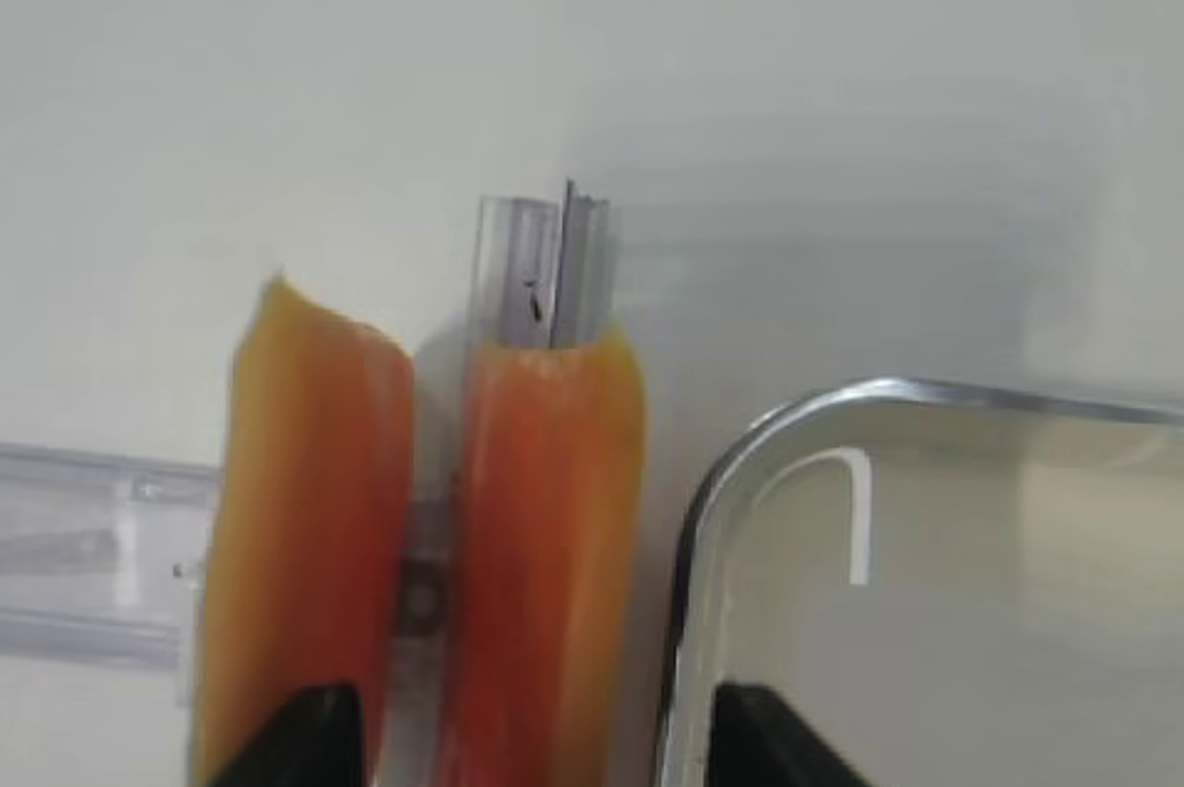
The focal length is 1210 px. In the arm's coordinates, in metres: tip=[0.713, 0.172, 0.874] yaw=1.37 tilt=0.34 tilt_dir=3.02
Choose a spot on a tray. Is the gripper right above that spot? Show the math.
Tray: at (672, 733)
Going straight down, the gripper lands at: (536, 735)
Offset right in the picture ≈ 0.020 m
Offset up in the picture ≈ -0.020 m
Picture right, in the arm's axes = (cos(yaw), sin(yaw)) = (cos(1.37), sin(1.37)) = (0.199, 0.980)
Picture up, in the arm's axes = (-sin(yaw), cos(yaw)) = (-0.980, 0.199)
Move = offset right × picture right + offset up × picture up = 0.020 × (0.199, 0.980) + (-0.020) × (-0.980, 0.199) = (0.024, 0.016) m
Goal = tip + move = (0.713, 0.172) + (0.024, 0.016) = (0.737, 0.188) m
Length of the move = √(0.024² + 0.016²) = 0.029 m
Lined up (within 0.02 m)? 0.029 ≥ 0.02, so no
